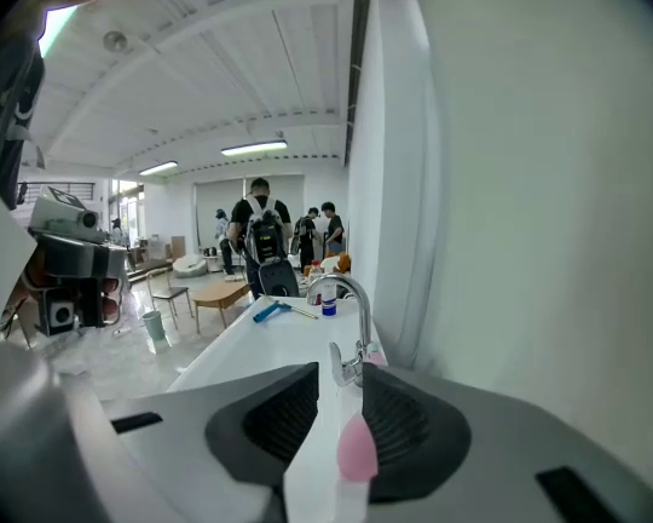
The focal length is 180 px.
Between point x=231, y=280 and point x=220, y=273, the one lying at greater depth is point x=220, y=273.
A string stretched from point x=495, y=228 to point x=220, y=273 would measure 469.9 cm.
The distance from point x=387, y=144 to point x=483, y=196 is 32.7 cm.
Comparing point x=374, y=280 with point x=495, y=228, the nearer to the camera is point x=495, y=228.
